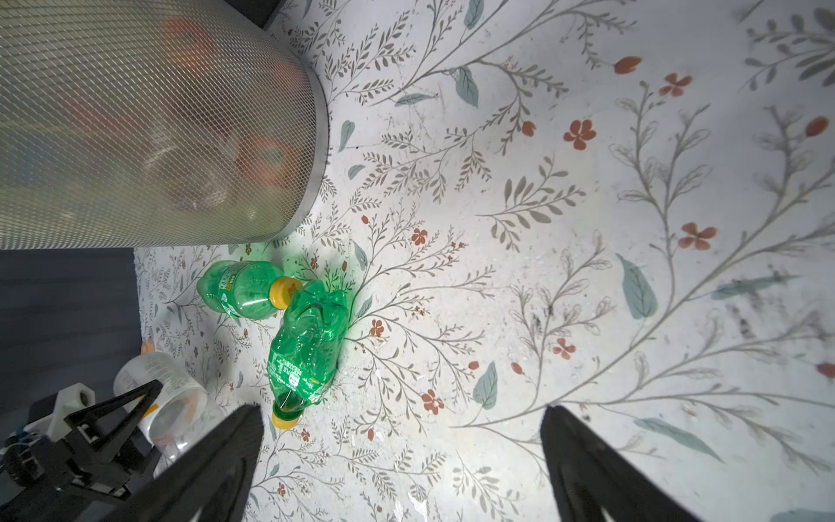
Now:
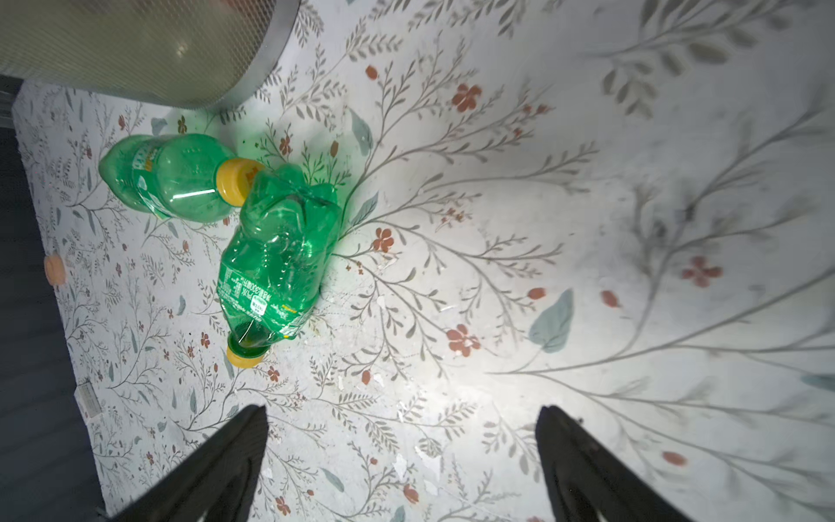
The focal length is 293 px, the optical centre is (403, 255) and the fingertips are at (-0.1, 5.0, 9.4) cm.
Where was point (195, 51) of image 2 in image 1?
[260, 215]
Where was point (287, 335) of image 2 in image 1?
[314, 401]
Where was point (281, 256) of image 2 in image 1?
[309, 343]
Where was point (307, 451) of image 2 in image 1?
[330, 503]
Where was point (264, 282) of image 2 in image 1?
[298, 361]
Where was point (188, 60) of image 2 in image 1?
[256, 221]
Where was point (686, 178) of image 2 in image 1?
[544, 288]
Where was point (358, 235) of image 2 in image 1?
[361, 325]
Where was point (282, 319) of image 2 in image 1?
[310, 389]
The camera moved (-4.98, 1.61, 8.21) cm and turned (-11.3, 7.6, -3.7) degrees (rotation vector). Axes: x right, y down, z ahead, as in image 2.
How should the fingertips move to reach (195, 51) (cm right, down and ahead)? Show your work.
In image 1: (260, 215)
Lens distortion: small, but non-square pixels can throw off triangulation
Estimated depth ~ 18.0 cm
Right of the camera ~ -12.8 cm
Down from the camera ~ -11.8 cm
From the fingertips = (right, down, depth) - fingertips = (-12.8, -11.8, 18.0) - (-0.1, 5.0, 9.4) = (-12.7, -16.8, 8.6) cm
Would the fingertips close on that exact spot? no
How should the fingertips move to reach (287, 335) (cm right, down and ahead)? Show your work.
In image 1: (314, 401)
Lens distortion: small
With the camera's turn undone = (314, 401) rotated by (11.3, -7.6, 3.7) degrees = (270, 333)
Shift in x = 270 - 287 = -17 px
Pixels from centre = 270 - 403 = -133 px
Depth = (focal length * move right - pixels from centre * move ahead) / shift = (293 * (-4.98) - (-133) * 8.21) / (-17) = (-1459.14 - (-1091.93)) / (-17) = -367.21 / (-17) = 21.6 cm
Right of the camera ~ -8.5 cm
Down from the camera ~ 5.5 cm
From the fingertips = (right, down, depth) - fingertips = (-8.5, 5.5, 21.6) - (-0.1, 5.0, 9.4) = (-8.4, 0.5, 12.2) cm
Would the fingertips close on that exact spot? no
